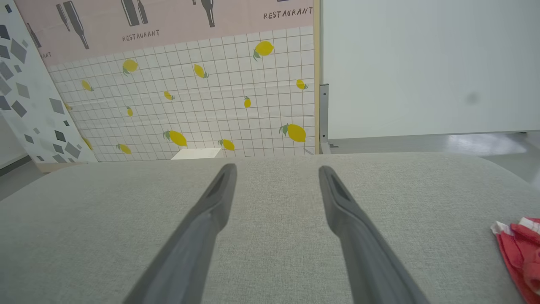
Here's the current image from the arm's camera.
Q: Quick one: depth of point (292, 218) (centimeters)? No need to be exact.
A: 28 cm
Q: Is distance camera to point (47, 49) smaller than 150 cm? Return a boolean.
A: True
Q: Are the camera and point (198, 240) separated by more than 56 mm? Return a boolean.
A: True
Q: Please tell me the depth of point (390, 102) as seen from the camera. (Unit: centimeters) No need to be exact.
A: 98 cm
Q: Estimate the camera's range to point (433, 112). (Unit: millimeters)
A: 977 mm
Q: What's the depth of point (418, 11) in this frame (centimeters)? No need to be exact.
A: 80 cm
